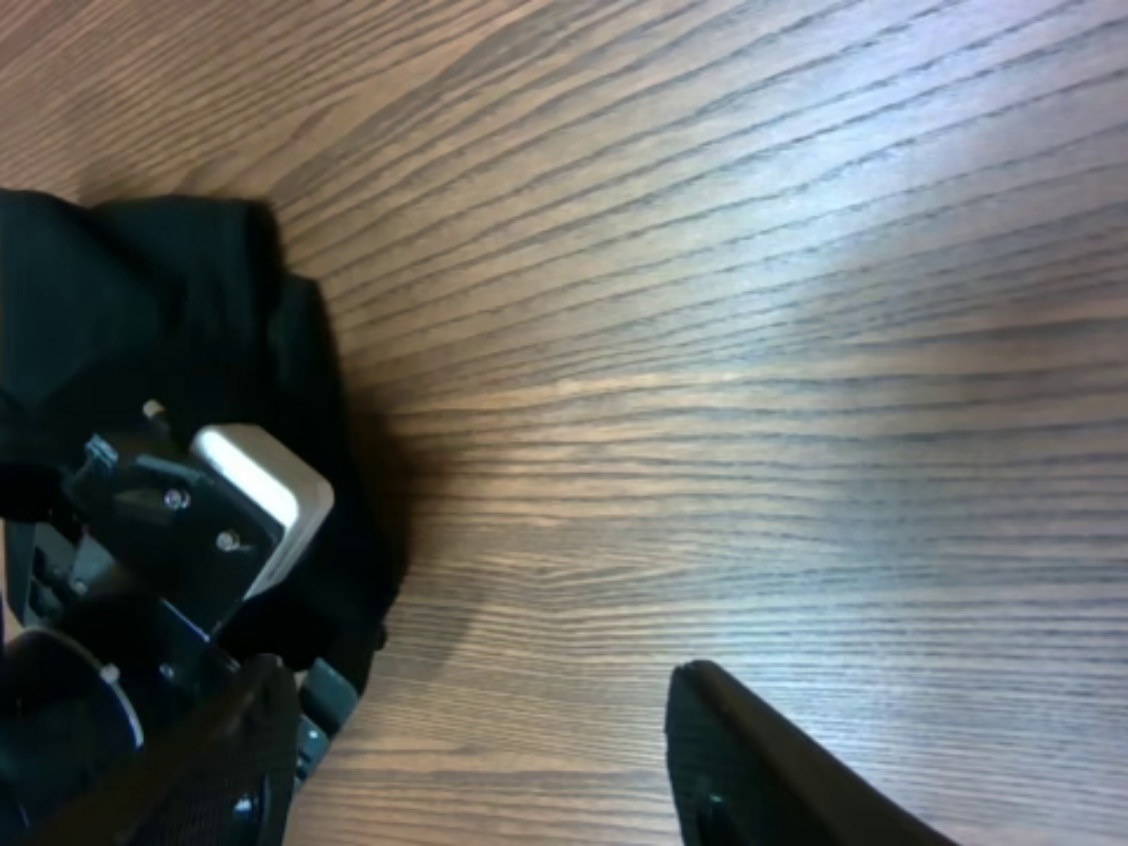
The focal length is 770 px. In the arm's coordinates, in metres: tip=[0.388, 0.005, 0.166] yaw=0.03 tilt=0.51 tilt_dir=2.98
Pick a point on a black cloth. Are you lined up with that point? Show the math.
Black cloth: at (160, 313)
Going straight down, the gripper lands at: (750, 371)
Gap right in the picture ~ -0.237 m
Gap up in the picture ~ -0.001 m
Picture right, in the arm's axes = (cos(yaw), sin(yaw)) = (cos(0.03), sin(0.03)) = (1.000, 0.030)
Picture up, in the arm's axes = (-sin(yaw), cos(yaw)) = (-0.030, 1.000)
Move = gap right * picture right + gap up * picture up = -0.237 * (1.000, 0.030) + (-0.001) * (-0.030, 1.000) = (-0.237, -0.008) m
New position = tip + move = (0.388, 0.005) + (-0.237, -0.008) = (0.151, -0.003) m
Distance to move = sqrt((-0.237)**2 + (-0.008)**2) = 0.237 m
Lined up (within 0.02 m)? 0.237 >= 0.02, so no
